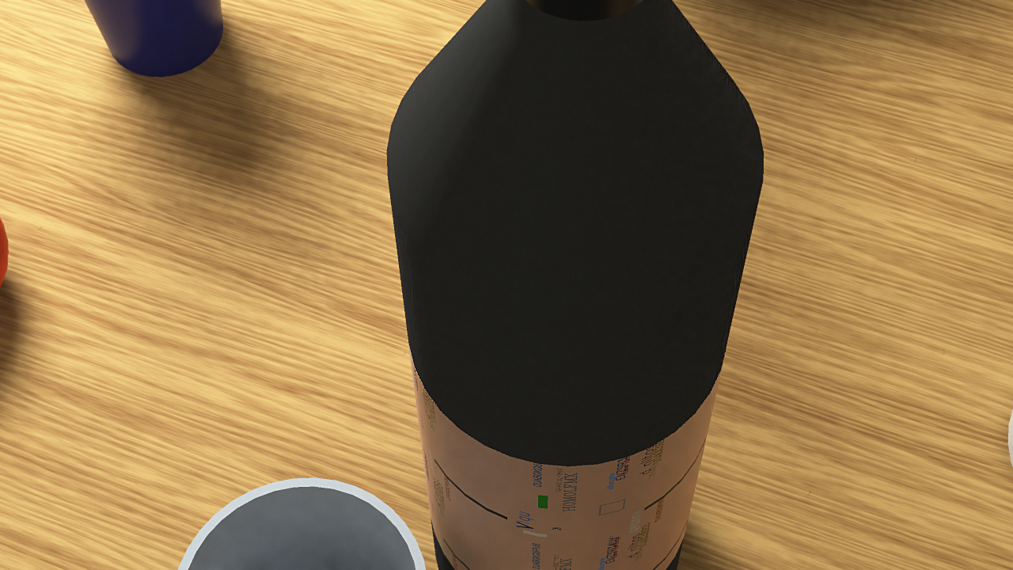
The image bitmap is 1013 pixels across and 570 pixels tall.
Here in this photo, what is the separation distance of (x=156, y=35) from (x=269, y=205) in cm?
8.7

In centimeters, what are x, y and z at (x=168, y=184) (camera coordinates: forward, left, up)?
(64.7, 14.0, 4.1)

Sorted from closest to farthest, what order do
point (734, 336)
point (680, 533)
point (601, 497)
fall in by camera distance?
1. point (601, 497)
2. point (680, 533)
3. point (734, 336)

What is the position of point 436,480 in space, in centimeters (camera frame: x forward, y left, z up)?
(46.8, 2.1, -5.9)

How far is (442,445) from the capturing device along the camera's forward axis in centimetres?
43.7

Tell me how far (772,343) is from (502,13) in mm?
313

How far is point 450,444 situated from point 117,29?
30.4cm

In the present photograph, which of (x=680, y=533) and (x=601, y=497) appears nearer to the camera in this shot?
(x=601, y=497)

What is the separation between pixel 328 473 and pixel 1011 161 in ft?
1.01

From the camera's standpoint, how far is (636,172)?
327 mm

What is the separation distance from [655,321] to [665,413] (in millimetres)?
53

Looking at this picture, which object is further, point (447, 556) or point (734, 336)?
point (734, 336)

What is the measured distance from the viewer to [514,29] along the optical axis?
317 mm

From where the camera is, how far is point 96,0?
0.64 metres

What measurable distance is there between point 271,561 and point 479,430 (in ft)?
0.50

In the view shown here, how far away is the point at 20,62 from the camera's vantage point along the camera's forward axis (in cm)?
68.2

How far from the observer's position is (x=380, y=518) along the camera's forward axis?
490 millimetres

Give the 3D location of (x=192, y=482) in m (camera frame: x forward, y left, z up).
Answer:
(0.576, 0.115, -0.073)

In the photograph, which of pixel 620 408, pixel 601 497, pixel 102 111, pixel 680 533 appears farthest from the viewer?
pixel 102 111

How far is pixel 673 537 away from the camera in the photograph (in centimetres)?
49.4

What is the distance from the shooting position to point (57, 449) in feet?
1.92

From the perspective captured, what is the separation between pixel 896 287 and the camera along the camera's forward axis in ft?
2.03
